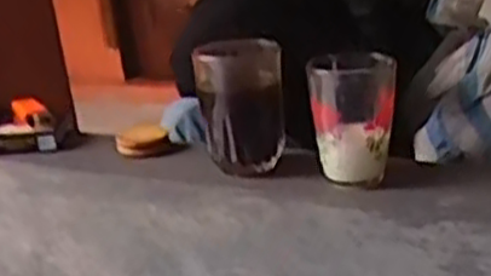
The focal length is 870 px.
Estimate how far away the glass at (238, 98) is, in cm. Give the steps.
Edges: (235, 39), (242, 176)
Physical size: about 11.4 cm
Size in the image = sqrt((242 - 235)^2 + (176 - 39)^2) = 137 px
Depth = focal length * physical size / size in the image = 870 * 11.4 / 137 = 72.4 cm
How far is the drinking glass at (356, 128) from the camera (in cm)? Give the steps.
Edges: (352, 52), (352, 185)
Physical size: about 10.6 cm
Size in the image = 185 - 52 = 133 px
Depth = focal length * physical size / size in the image = 870 * 10.6 / 133 = 69.3 cm
